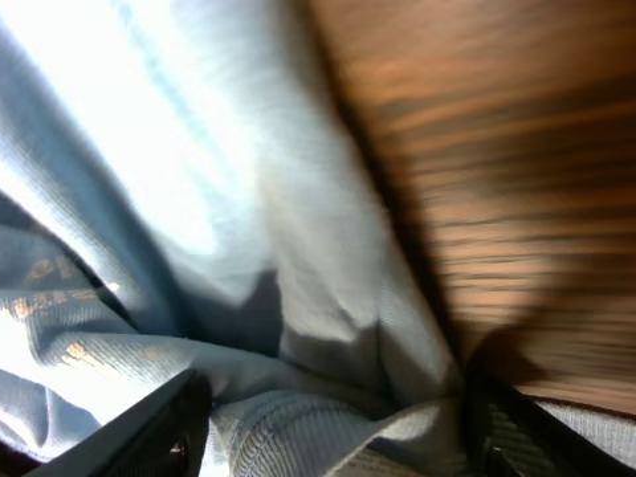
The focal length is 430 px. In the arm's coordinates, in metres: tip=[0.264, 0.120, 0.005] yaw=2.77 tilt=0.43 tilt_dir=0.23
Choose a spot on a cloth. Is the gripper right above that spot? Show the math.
Cloth: pixel (134, 113)
Where the gripper would land: (334, 394)
Offset right in the image ≈ -0.051 m
Offset up in the image ≈ 0.051 m
Image right, in the arm's axes = (cos(yaw), sin(yaw)) = (cos(2.77), sin(2.77)) = (-0.932, 0.363)
Image up, in the arm's axes = (-sin(yaw), cos(yaw)) = (-0.363, -0.932)
Move = offset right * image right + offset up * image up = -0.051 * (-0.932, 0.363) + 0.051 * (-0.363, -0.932) = (0.029, -0.066) m
Target = tip + move = (0.264, 0.120) + (0.029, -0.066) = (0.293, 0.054) m
Distance to move = sqrt(0.029^2 + (-0.066)^2) = 0.072 m
Lined up (within 0.02 m)? 0.072 >= 0.02, so no
